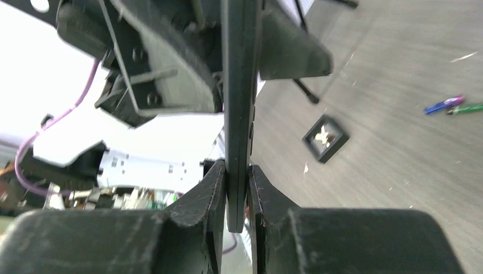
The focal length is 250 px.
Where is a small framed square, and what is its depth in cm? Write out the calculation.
Location: (326, 137)
Edges: (311, 151), (338, 125)
Span in the image = √((338 − 311)² + (151 − 125)²) = 37 px
Actual span ≈ 7.0 cm
Distance = focal length × actual span ÷ span in the image = 250 × 7.0 ÷ 37 = 47.3 cm
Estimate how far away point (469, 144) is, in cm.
29.8
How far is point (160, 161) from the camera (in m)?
0.507
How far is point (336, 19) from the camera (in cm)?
56.3
